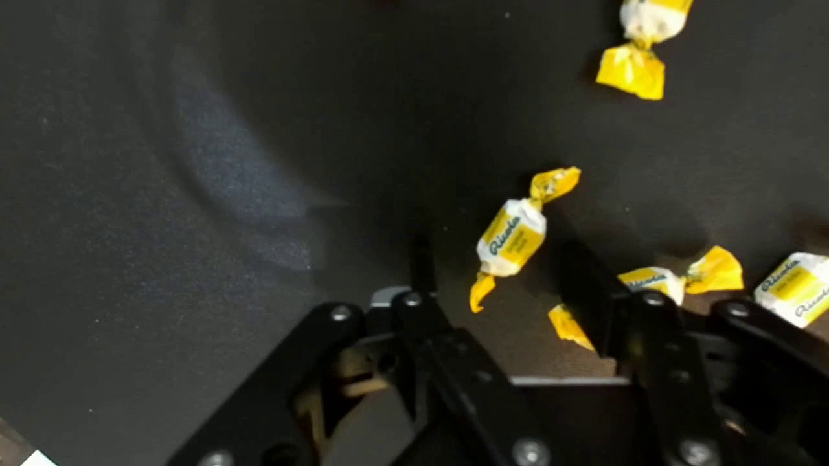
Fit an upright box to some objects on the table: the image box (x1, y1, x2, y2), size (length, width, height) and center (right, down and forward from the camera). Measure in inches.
yellow white wrapped candy: [470, 167, 581, 313], [2.2, 0.6, 0.6], [1.2, 0.0, 6.2] in

